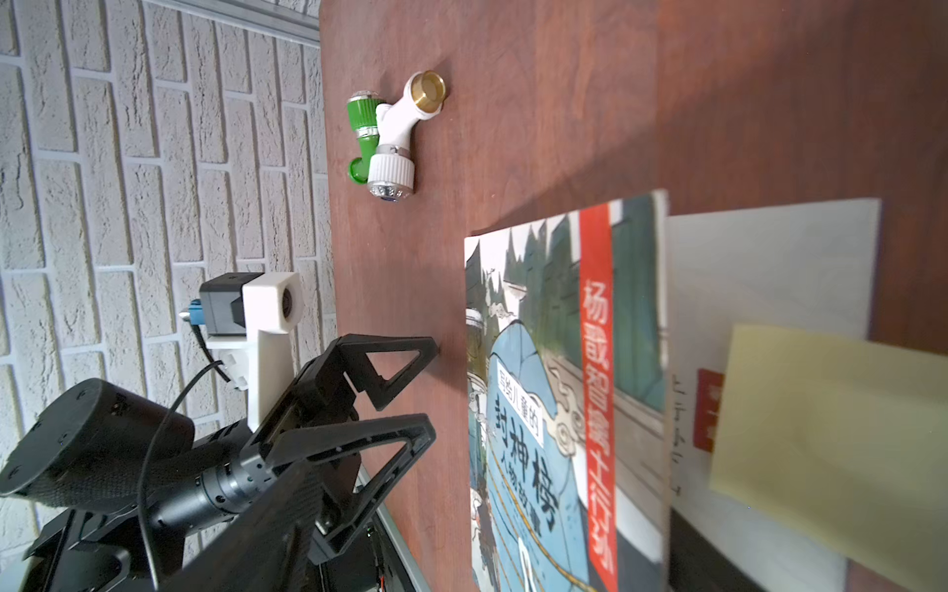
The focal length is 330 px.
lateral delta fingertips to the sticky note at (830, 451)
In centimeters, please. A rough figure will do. right 10
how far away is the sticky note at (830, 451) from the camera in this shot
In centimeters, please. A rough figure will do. 9
